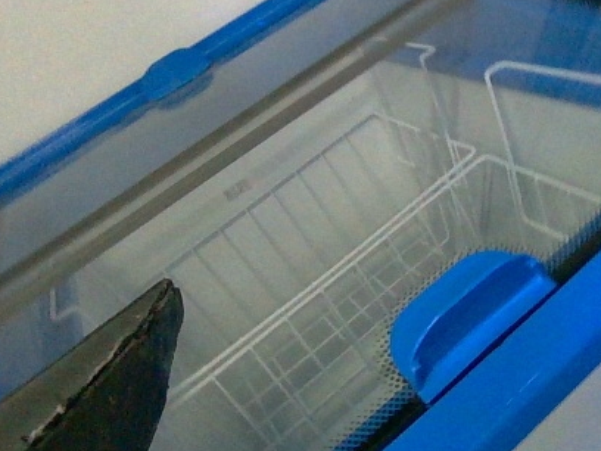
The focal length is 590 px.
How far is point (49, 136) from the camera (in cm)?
62.9
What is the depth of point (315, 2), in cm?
66.9
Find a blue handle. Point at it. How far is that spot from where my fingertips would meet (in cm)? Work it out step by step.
Where the fingertips would meet: at (413, 305), depth: about 10.2 cm
Blue handle: at (472, 313), depth: about 25.2 cm
Ahead = object depth - fingertip depth = 25.2 - 10.2 = 15.0 cm
Right of the fingertips: about 3.8 cm
Down from the fingertips: about 3.5 cm
Distance = sqrt(ahead^2 + right^2 + down^2) = sqrt(15.0^2 + 3.8^2 + 3.5^2) = 15.9 cm
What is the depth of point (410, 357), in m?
0.243
